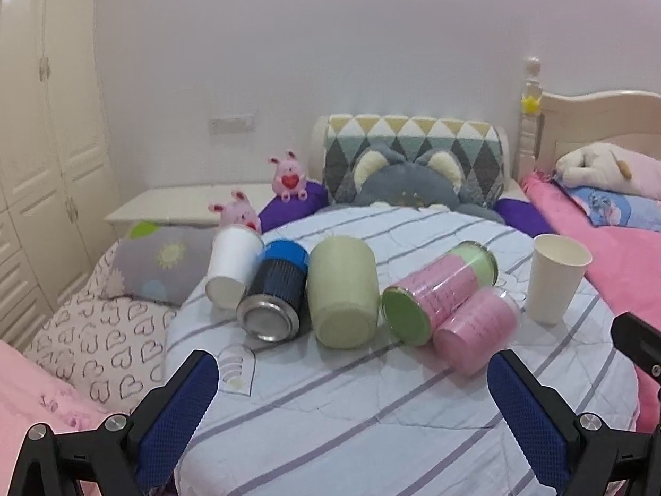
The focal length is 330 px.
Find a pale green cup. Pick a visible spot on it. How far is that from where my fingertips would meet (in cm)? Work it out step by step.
Where the fingertips would meet: at (349, 344), depth ≈ 13.1 cm
Pale green cup: at (343, 297), depth ≈ 29.1 cm
Ahead = object depth - fingertip depth = 29.1 - 13.1 = 16.0 cm
Right of the fingertips ≈ -0.6 cm
Down from the fingertips ≈ 0.0 cm
Straight-line distance = √(ahead² + right² + down²) = √(16.0² + (-0.6)² + 0.0²) = 16.0 cm
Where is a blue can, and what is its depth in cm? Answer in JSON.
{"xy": [272, 293], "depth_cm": 29.8}
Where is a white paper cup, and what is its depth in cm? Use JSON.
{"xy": [231, 267], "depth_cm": 34.4}
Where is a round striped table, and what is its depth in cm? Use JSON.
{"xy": [358, 439], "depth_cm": 22.7}
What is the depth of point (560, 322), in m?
0.320
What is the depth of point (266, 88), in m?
1.220
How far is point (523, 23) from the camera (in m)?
0.884
